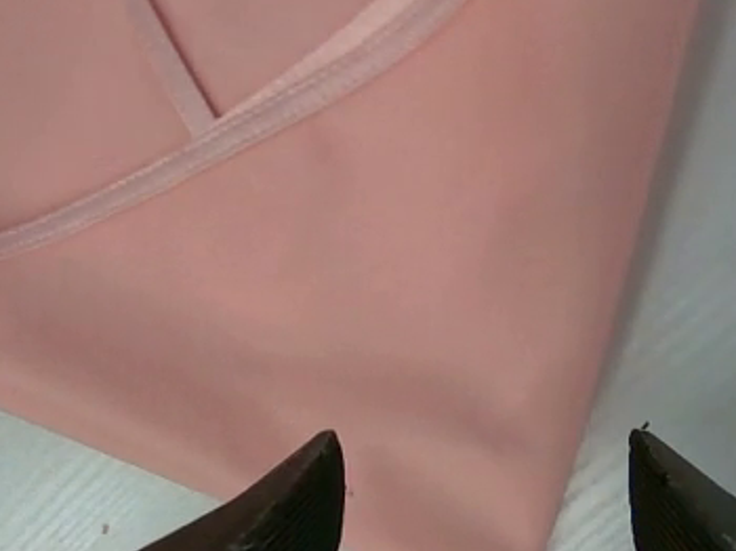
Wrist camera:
Query: Along the direction of approach, how far does the pink cloth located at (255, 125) lie ahead of the tips?
1) 9.8 centimetres
2) 15.9 centimetres
Result: 1) 9.8 centimetres
Query: Relative to the gripper, is the pink cloth on the left?
1) Yes
2) No
Result: 1) Yes
